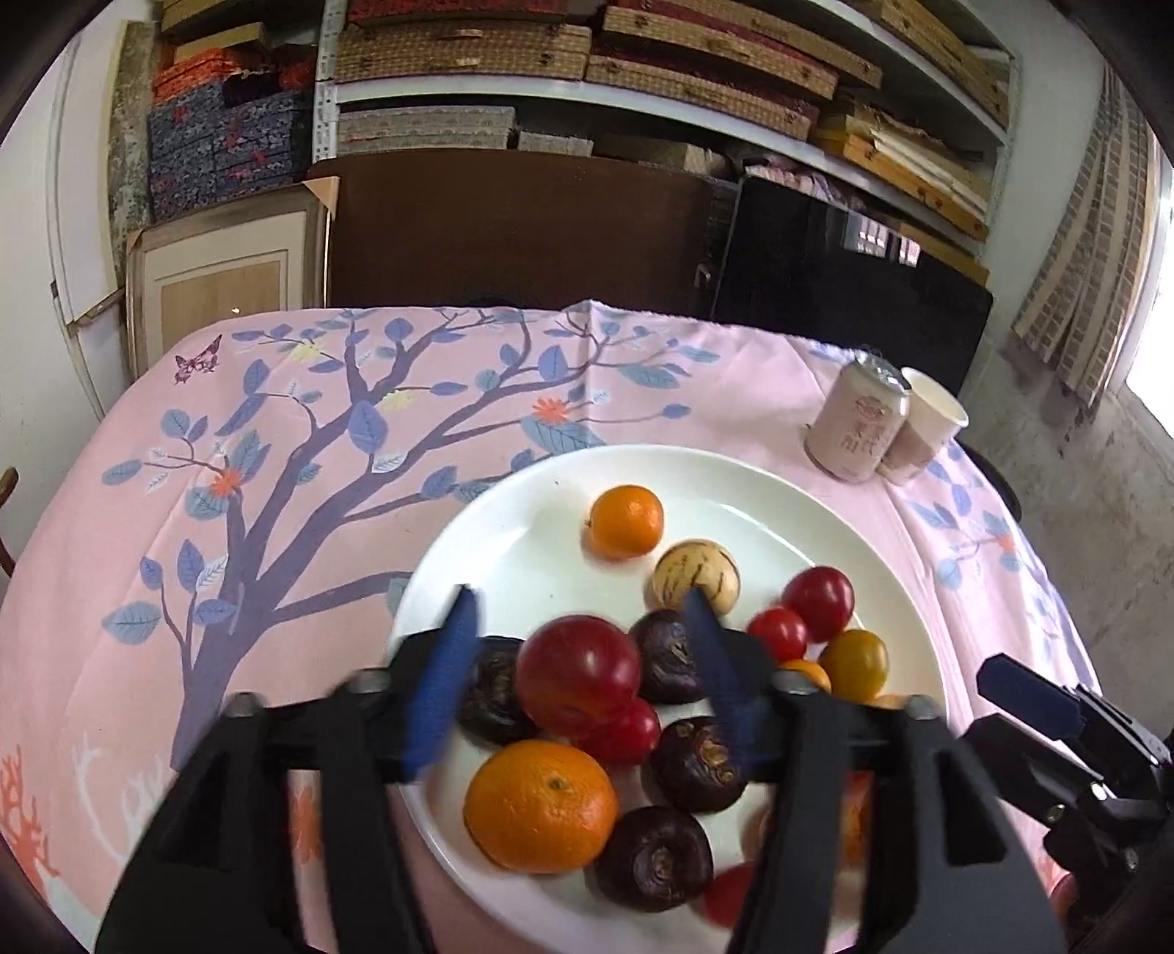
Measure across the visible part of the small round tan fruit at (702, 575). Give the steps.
Physical size ≈ 3.9 cm
Endpoints: (654, 569), (740, 581)
Size in pixels = √((740 - 654)² + (581 - 569)²) = 87 px
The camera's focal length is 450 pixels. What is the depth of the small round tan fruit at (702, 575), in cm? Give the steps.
Distance from the camera = focal length × physical size / size in pixels = 450 × 3.9 / 87 = 20.2 cm
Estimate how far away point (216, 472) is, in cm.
22.4
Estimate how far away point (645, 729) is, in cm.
14.1
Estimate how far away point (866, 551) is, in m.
0.220
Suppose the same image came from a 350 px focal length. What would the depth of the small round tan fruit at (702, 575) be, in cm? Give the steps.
Distance from the camera = focal length × physical size / size in pixels = 350 × 3.9 / 87 = 15.7 cm
